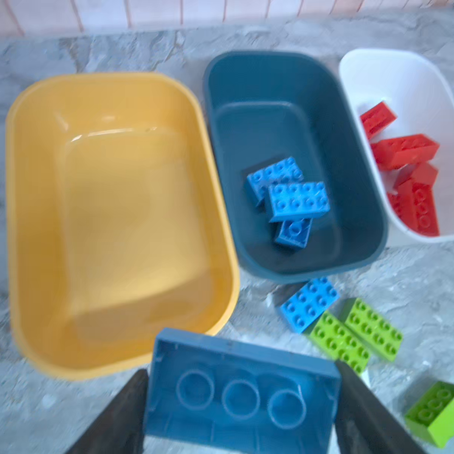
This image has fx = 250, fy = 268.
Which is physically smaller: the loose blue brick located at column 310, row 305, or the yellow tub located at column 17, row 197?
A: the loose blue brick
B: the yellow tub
A: the loose blue brick

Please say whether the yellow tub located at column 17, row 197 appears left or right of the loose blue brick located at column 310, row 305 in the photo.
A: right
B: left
B: left

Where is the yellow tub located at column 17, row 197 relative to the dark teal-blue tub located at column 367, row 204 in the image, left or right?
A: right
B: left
B: left

